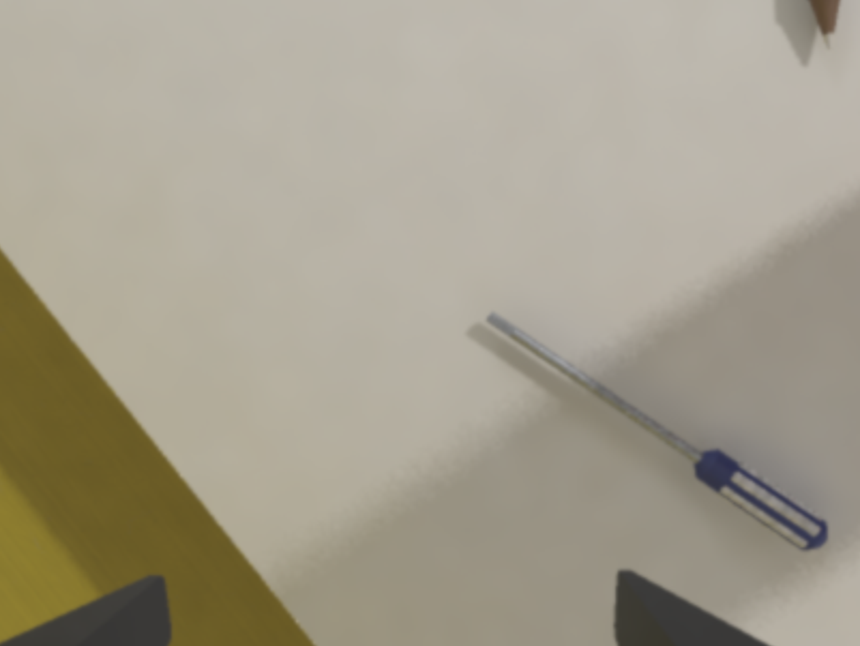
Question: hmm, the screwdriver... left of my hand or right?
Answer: Right

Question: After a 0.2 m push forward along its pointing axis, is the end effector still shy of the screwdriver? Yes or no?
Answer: No

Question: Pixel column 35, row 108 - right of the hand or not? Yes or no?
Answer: No

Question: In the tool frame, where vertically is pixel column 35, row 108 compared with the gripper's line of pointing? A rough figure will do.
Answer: Up by 0.10 m

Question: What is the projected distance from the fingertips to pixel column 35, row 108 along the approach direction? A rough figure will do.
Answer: 0.18 m

